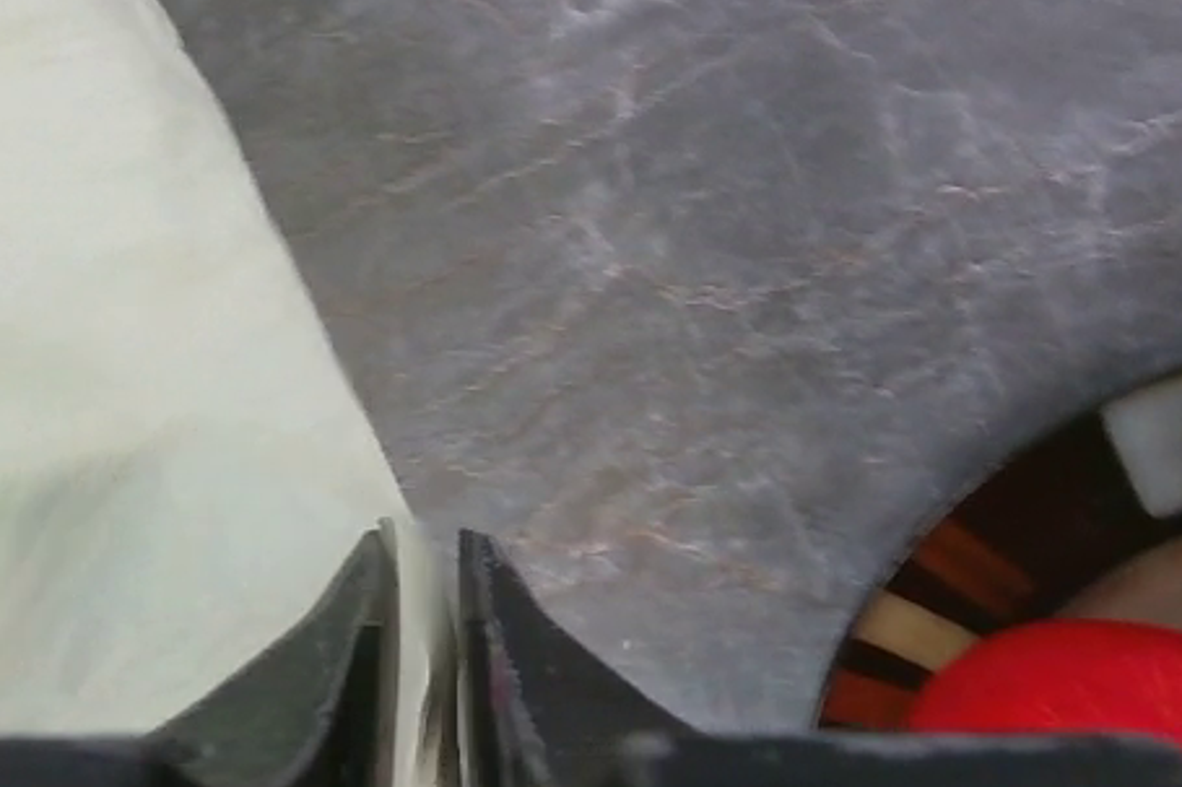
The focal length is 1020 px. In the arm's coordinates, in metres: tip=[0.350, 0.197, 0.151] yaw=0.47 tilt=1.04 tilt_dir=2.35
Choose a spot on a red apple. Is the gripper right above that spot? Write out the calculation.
Red apple: pixel (1061, 671)
Where the gripper would land: (672, 534)
Error right in the image ≈ 0.083 m
Error up in the image ≈ -0.022 m
Image right, in the arm's axes = (cos(yaw), sin(yaw)) = (cos(0.47), sin(0.47)) = (0.892, 0.453)
Image up, in the arm's axes = (-sin(yaw), cos(yaw)) = (-0.453, 0.892)
Move = error right * image right + error up * image up = 0.083 * (0.892, 0.453) + (-0.022) * (-0.453, 0.892) = (0.084, 0.018) m
Target = tip + move = (0.350, 0.197) + (0.084, 0.018) = (0.434, 0.215) m
Length of the move = sqrt(0.084^2 + 0.018^2) = 0.086 m
Lined up (within 0.02 m)? 0.086 >= 0.02, so no
